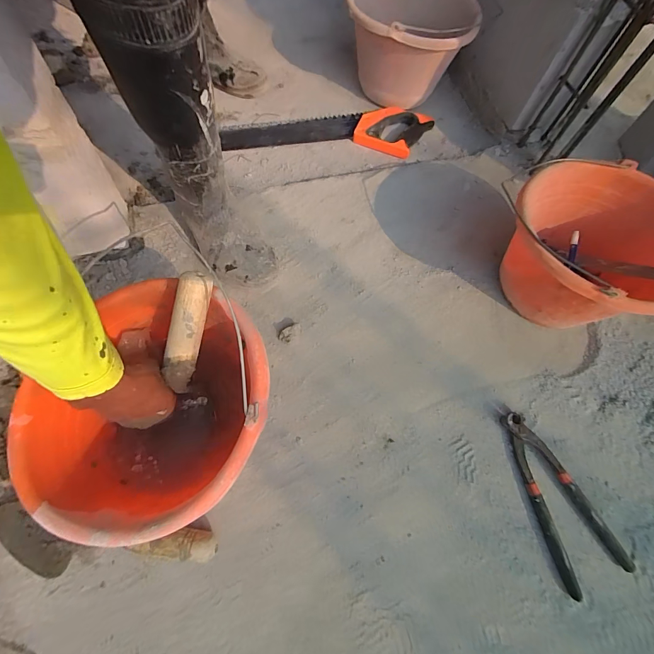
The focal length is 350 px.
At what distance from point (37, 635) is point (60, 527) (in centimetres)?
21.9

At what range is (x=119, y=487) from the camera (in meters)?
0.39

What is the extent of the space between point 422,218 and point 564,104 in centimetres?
37.6

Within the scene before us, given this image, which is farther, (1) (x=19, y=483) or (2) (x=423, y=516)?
(2) (x=423, y=516)

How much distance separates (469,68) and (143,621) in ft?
3.70

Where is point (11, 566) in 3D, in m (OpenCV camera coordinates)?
(-0.371, 0.281, 0.414)

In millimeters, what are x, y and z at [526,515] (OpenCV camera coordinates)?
(260, 245, 460)

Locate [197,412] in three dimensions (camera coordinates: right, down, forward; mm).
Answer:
(-159, 105, 434)

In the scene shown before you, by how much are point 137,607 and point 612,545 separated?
1.900ft

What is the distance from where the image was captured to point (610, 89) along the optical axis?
60.6 centimetres

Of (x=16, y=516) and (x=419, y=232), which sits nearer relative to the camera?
(x=16, y=516)

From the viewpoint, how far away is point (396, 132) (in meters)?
0.76

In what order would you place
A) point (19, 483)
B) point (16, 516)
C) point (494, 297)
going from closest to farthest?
point (19, 483) → point (16, 516) → point (494, 297)

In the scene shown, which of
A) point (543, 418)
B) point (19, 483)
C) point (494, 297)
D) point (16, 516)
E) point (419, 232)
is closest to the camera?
point (19, 483)

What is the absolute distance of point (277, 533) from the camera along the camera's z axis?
439 mm

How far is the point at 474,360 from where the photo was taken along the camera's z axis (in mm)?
543

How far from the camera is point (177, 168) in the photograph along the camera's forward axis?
446mm

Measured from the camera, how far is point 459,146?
78.1cm

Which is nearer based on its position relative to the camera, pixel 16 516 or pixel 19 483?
pixel 19 483

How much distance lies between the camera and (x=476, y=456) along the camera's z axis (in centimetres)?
48.1

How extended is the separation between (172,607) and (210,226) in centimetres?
49.5

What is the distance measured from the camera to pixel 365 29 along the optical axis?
68.2 cm

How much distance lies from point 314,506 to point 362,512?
0.06 metres
